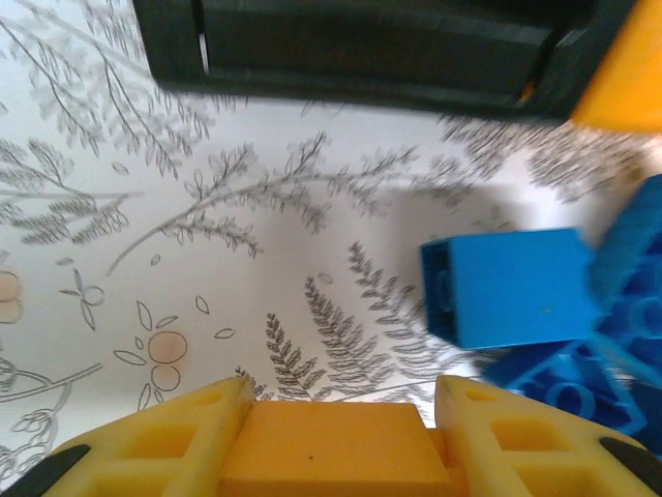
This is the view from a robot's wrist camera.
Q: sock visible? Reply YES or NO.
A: NO
Q: Point to a blue lego, then give the depth in mm.
A: (507, 288), 111mm
Q: Camera distance of point (306, 195)? A rough figure will do.
A: About 141mm
